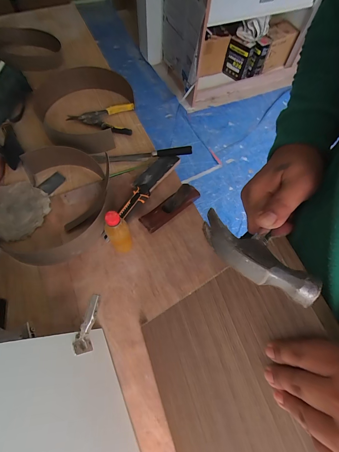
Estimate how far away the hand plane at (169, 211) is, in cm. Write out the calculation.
Edges: (144, 227), (195, 187)
True size: about 18.2 cm
Size in pixels = sqrt((195 - 144)^2 + (227 - 187)^2) = 65 px
Focal length: about 240 px
Distance from the camera = focal length * true size / size in pixels = 240 * 18.2 / 65 = 67.2 cm
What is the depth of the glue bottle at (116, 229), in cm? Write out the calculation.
Edges: (109, 210), (125, 252)
True size: about 10.7 cm
Size in pixels = sqrt((125 - 109)^2 + (252 - 210)^2) = 45 px
Distance from the camera = focal length * true size / size in pixels = 240 * 10.7 / 45 = 57.1 cm
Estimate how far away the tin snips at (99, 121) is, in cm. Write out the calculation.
Edges: (66, 120), (134, 105)
True size: about 24.1 cm
Size in pixels = sqrt((134 - 66)^2 + (120 - 105)^2) = 70 px
Distance from the camera = focal length * true size / size in pixels = 240 * 24.1 / 70 = 82.6 cm
